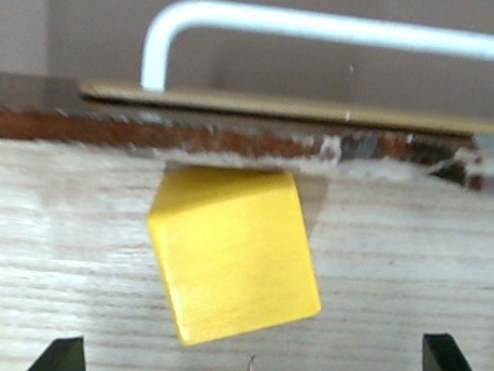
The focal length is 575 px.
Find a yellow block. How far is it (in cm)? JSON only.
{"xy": [237, 253], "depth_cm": 18.4}
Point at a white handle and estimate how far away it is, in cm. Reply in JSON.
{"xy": [379, 34], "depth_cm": 19.2}
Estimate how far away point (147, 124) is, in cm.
15.6
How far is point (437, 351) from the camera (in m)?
0.137
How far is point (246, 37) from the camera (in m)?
0.325
